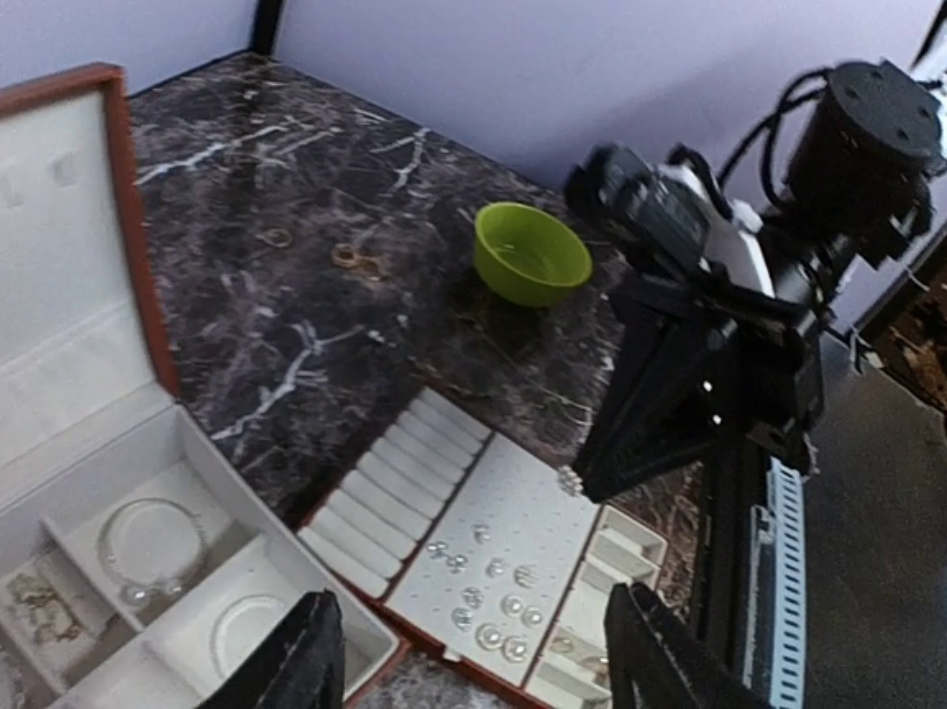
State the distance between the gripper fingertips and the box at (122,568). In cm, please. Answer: 24.9
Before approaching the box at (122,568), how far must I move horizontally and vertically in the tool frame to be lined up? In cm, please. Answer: 18.4 to the left and 13.2 down
